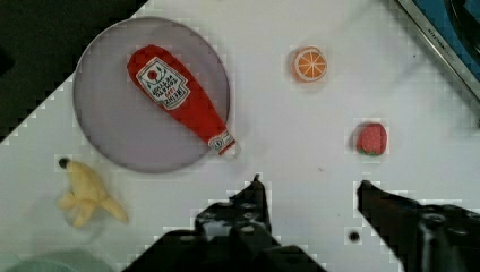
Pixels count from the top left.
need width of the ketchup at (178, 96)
6.0 centimeters.
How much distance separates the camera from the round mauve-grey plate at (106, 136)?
54.2 centimeters.
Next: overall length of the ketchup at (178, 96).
20.5 centimeters.
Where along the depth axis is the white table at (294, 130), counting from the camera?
55.6 centimeters.
